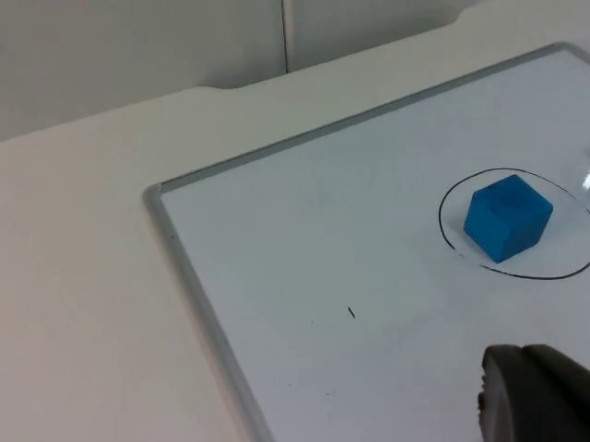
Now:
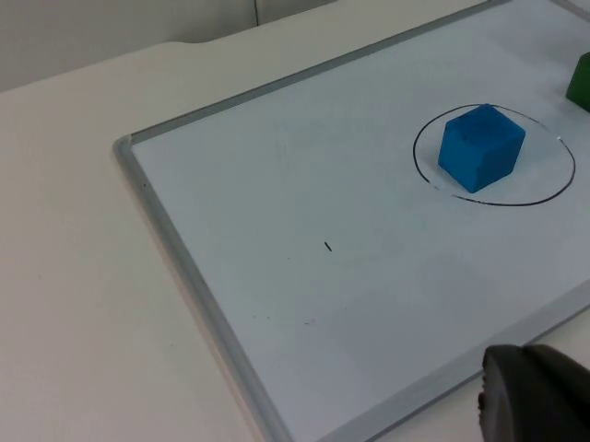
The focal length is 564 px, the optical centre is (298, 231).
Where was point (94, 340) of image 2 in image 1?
[116, 398]
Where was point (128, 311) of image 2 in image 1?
[151, 369]
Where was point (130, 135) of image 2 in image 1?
[160, 184]
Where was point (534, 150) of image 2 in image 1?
[561, 221]
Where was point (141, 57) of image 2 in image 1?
[174, 102]
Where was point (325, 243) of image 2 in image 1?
[349, 308]
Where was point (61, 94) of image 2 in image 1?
[94, 136]
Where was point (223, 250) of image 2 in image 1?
[246, 310]
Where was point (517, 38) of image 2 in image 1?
[547, 99]
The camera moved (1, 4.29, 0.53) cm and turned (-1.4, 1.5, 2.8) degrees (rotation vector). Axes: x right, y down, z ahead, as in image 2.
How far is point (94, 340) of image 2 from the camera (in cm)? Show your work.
Match in image 1: (116, 398)
Lens distortion: small
Without the rotation = (116, 398) rotated by (1.4, -1.5, -2.8) degrees = (109, 394)
Shift in y = 394 − 340 = 54 px
Pixels from centre = 394 − 231 = 163 px
Depth = (focal length × move down − pixels from centre × move ahead) / shift = (564 × 4.29 − 163 × 0.53) / 54 = (2419.56 − 86.39) / 54 = 2333.17 / 54 = 43.2 cm
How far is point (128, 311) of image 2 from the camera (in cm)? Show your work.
Match in image 1: (151, 369)
Lens distortion: small
Without the rotation = (151, 369) rotated by (1.4, -1.5, -2.8) degrees = (143, 363)
Shift in y = 363 − 311 = 52 px
Pixels from centre = 363 − 231 = 132 px
Depth = (focal length × move down − pixels from centre × move ahead) / shift = (564 × 4.29 − 132 × 0.53) / 52 = (2419.56 − 69.96) / 52 = 2349.6 / 52 = 45.2 cm
